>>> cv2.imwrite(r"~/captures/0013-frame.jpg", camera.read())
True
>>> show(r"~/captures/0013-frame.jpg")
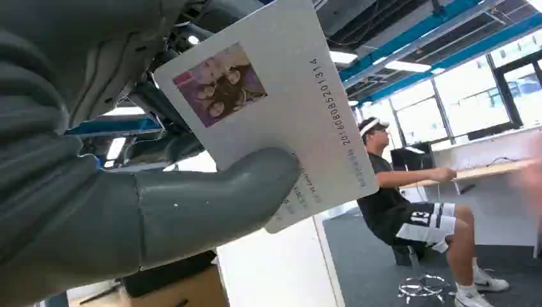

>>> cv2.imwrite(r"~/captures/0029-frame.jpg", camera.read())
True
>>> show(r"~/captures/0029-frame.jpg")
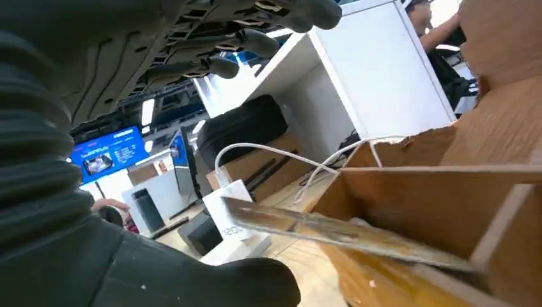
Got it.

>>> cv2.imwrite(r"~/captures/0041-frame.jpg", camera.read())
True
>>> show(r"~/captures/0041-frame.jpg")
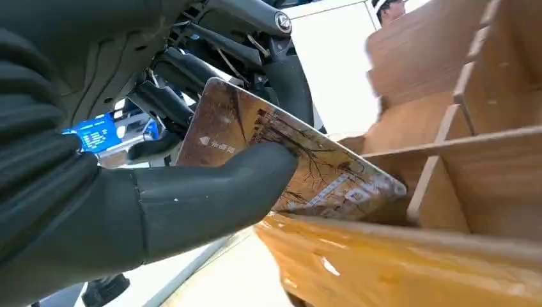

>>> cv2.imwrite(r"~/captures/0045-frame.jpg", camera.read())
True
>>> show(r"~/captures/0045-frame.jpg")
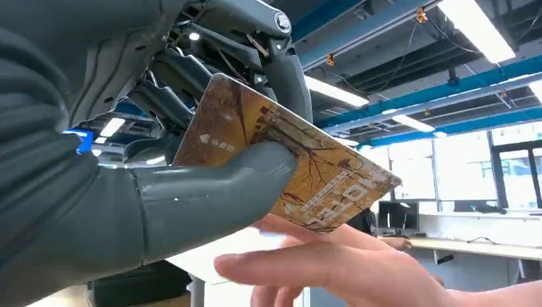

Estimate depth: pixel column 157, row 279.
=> ~0.68 metres.
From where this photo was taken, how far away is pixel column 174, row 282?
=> ~0.70 metres.
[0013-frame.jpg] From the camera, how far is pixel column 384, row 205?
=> ~1.86 metres.
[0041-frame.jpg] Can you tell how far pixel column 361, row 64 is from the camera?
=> ~0.47 metres.
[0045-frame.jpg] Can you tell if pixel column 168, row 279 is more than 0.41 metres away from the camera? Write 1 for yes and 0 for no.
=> 1
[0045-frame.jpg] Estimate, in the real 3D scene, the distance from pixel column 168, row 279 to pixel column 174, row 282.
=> ~0.02 metres.
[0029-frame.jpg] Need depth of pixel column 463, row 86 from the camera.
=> ~1.75 metres.
